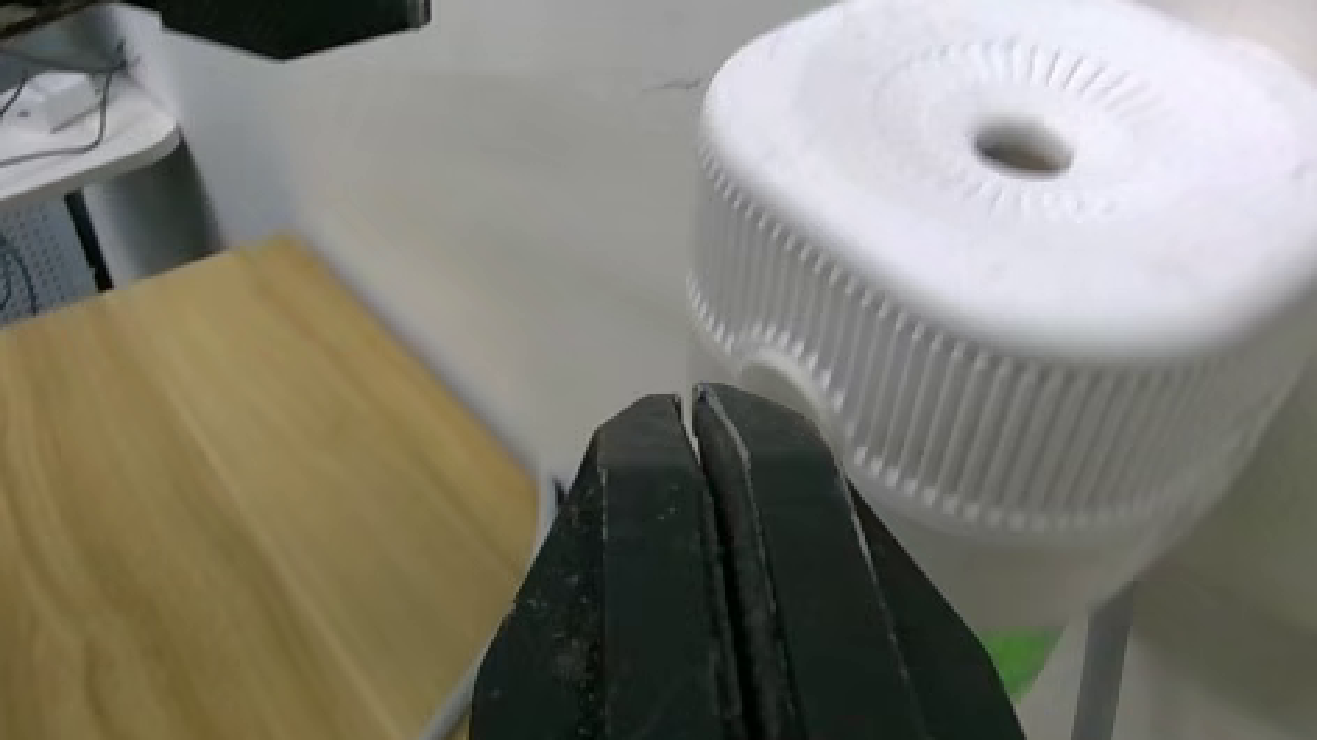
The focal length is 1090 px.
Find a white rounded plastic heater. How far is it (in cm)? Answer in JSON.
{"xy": [1028, 230], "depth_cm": 9.9}
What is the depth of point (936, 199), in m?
0.101
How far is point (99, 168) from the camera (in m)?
0.813
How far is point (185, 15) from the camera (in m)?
0.179
